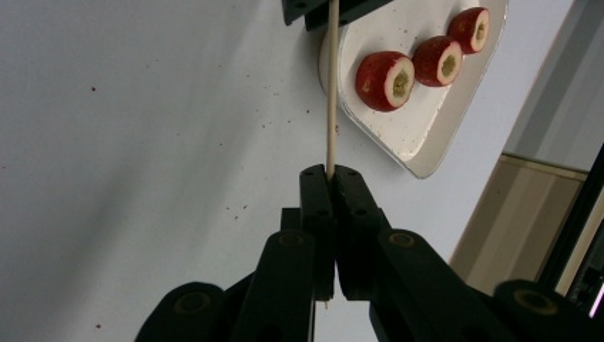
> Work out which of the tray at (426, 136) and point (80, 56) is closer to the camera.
Point (80, 56)
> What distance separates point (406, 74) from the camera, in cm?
~16.0 centimeters
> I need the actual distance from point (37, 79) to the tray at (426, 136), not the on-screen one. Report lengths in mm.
~229 millimeters
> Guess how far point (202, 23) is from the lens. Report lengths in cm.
~10.5 centimeters
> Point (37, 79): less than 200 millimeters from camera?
Yep
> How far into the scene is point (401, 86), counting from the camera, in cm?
~16.4 centimeters
